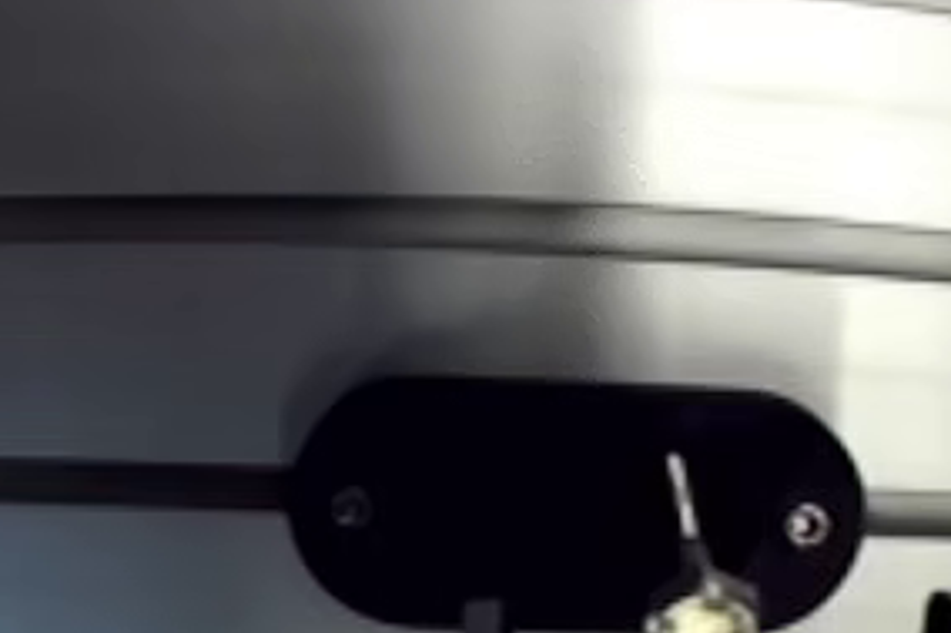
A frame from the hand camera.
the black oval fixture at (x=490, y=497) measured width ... 44 mm
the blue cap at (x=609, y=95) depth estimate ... not visible
